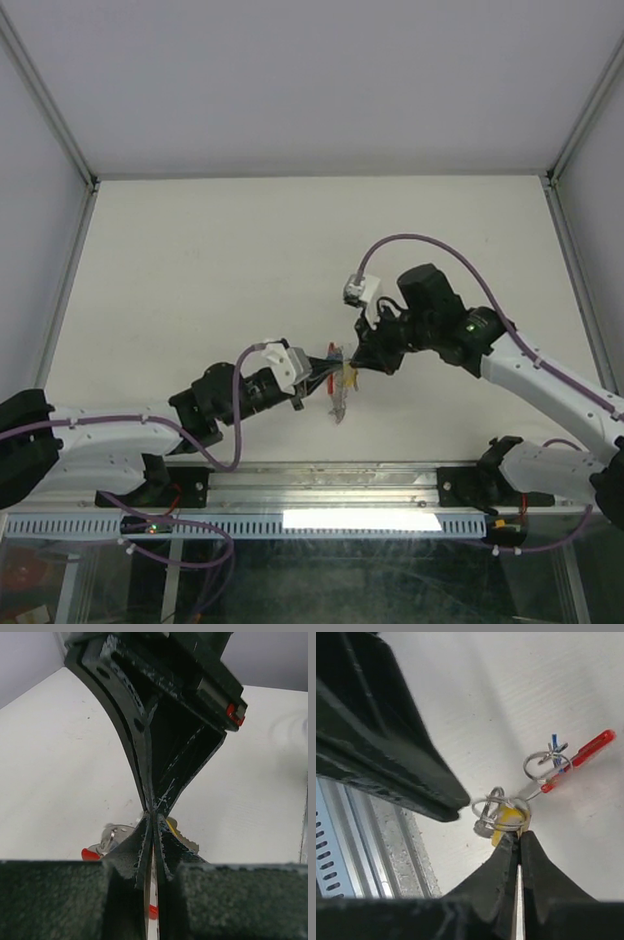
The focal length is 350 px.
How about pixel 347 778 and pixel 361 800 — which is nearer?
pixel 347 778

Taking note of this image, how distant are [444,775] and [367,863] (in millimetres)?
256

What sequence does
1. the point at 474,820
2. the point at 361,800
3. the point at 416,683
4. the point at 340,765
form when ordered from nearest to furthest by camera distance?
the point at 340,765 < the point at 474,820 < the point at 416,683 < the point at 361,800

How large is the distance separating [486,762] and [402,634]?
0.496 ft

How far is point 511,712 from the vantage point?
0.989 feet

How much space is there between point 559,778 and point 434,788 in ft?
0.584

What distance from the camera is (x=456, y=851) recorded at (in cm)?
31.6

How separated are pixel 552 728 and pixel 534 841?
0.181 meters

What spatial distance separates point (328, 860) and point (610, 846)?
0.275 m

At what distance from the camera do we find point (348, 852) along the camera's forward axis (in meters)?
0.365

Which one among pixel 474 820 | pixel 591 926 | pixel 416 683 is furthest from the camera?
pixel 416 683

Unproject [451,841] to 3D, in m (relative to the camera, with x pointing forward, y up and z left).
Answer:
(0.318, -0.050, 0.016)

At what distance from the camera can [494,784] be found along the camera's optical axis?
304 mm

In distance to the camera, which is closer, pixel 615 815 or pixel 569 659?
pixel 615 815

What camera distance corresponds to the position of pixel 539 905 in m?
0.070

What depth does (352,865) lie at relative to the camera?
1.189ft

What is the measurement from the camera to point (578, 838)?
0.273 metres

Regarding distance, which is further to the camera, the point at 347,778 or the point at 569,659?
the point at 569,659

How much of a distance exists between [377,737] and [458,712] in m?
0.211

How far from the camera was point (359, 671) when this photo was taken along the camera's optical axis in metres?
0.134

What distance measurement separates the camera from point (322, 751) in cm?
11.6

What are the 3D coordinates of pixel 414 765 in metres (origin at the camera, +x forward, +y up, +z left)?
(0.122, 0.007, 0.018)

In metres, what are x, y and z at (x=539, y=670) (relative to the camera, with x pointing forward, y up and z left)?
(0.293, 0.097, -0.058)
